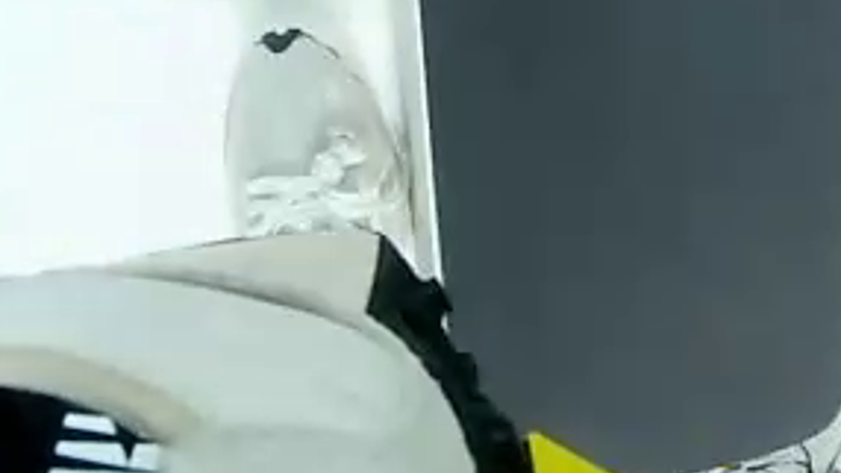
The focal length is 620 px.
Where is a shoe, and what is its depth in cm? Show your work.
Location: (313, 154)
Opposite edges: (227, 141), (395, 141)
Apparent size = 395 - 227 = 168 px
Physical size ≈ 9.5 cm
Distance from the camera = focal length × physical size / apparent size = 620 × 9.5 / 168 = 35.1 cm
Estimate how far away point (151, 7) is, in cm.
34.5
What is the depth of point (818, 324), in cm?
48.2
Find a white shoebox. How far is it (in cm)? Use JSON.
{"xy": [51, 95], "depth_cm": 35.3}
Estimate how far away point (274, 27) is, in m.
0.375
